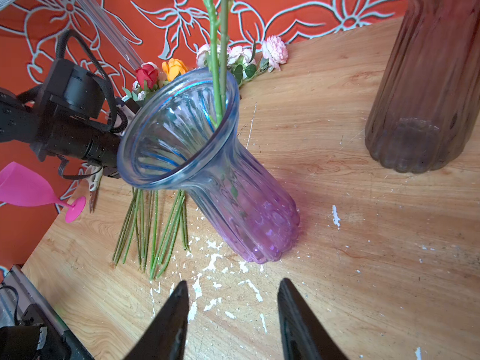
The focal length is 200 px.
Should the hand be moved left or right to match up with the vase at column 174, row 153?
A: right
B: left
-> B
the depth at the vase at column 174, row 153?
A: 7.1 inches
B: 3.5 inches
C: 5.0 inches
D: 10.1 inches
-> A
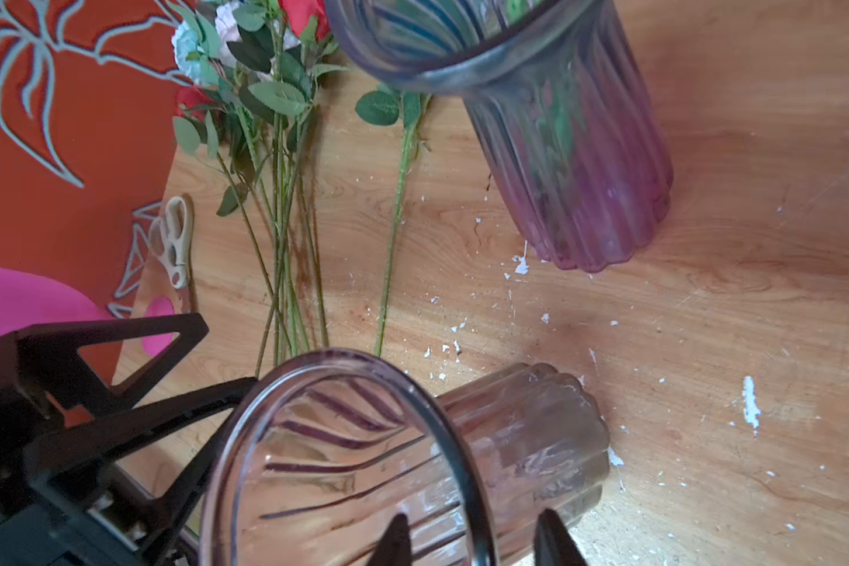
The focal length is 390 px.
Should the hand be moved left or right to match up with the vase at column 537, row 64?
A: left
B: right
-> B
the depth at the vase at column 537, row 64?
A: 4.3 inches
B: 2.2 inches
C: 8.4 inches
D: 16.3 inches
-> A
